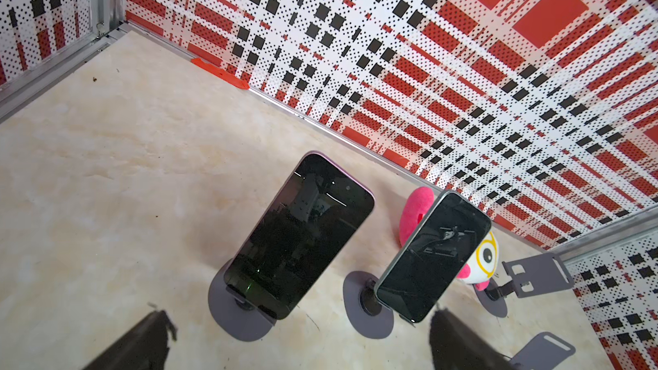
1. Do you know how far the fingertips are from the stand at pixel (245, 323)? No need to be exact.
24cm
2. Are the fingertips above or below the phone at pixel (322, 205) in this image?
below
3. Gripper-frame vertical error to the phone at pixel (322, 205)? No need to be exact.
4cm down
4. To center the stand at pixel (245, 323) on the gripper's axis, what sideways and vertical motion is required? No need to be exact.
6cm left, 18cm down
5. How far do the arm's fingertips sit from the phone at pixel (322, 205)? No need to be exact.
14cm
